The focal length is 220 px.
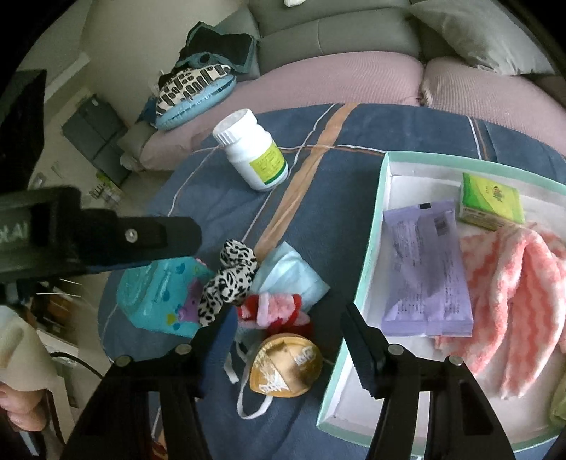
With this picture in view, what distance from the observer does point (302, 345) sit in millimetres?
129

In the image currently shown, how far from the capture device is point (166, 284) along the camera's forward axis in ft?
0.49

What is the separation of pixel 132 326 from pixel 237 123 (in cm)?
29.9

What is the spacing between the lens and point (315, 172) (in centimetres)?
24.0

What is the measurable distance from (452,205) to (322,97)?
0.38 m

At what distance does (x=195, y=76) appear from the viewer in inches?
27.02

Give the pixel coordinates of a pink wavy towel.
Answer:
(516, 297)

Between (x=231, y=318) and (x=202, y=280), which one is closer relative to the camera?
(x=231, y=318)

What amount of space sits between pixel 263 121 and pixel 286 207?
26.0 cm

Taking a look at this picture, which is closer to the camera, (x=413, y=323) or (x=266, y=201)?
(x=413, y=323)

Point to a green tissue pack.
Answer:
(491, 198)

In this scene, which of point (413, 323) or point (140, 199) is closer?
point (413, 323)

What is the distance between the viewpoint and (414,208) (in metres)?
0.15

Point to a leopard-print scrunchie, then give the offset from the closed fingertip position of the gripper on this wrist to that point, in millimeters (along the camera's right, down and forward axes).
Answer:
[230,276], offset (-40, -18, 17)

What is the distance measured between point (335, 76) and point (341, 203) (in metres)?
0.45

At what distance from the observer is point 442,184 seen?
0.538 feet

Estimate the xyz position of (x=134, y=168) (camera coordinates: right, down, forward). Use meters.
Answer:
(-2.005, -1.062, 2.195)

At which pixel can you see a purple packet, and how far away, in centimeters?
[427, 269], 12.2 centimeters

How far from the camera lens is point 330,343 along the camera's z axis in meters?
0.15

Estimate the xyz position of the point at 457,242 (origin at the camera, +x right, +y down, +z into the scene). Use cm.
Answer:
(11.7, -0.5, 11.5)

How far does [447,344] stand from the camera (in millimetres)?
103

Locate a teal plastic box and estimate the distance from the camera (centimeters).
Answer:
(159,297), 14.3 centimeters

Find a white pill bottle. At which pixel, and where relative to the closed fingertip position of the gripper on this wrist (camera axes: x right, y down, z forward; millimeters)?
(251,156), offset (-40, -139, 92)
